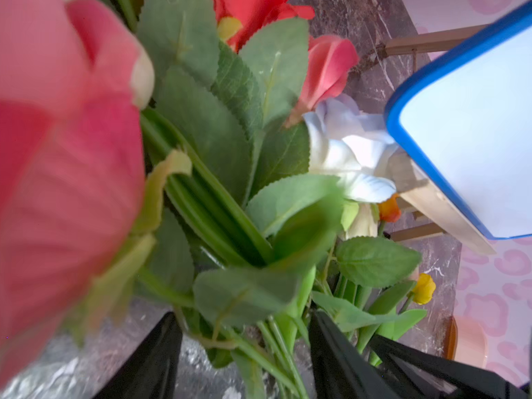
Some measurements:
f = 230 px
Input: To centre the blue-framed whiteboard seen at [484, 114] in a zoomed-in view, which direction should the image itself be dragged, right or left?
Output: Left
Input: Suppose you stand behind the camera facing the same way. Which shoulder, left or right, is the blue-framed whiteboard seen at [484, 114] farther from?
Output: Left
